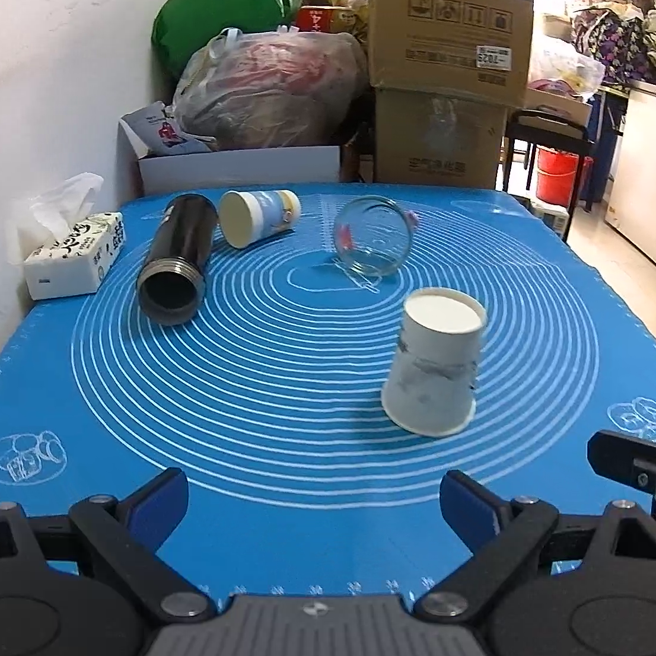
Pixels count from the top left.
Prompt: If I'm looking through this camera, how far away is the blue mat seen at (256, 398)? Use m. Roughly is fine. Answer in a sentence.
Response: The camera is separated from the blue mat seen at (256, 398) by 0.32 m.

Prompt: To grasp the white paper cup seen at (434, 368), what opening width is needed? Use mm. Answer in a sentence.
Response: The white paper cup seen at (434, 368) is approximately 54 mm in width.

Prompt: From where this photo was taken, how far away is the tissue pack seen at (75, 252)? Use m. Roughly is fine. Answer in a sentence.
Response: The camera is separated from the tissue pack seen at (75, 252) by 0.42 m.

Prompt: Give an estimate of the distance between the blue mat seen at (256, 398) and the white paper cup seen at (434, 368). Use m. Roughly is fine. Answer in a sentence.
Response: Measured in 3D, the distance from the blue mat seen at (256, 398) to the white paper cup seen at (434, 368) is 0.13 m.

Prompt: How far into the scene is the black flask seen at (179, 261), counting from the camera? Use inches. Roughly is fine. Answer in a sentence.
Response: The black flask seen at (179, 261) lies at roughly 14 in from the camera.

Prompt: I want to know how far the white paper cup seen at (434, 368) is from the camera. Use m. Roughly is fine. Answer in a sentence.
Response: The white paper cup seen at (434, 368) appears at a camera distance of 0.26 m.

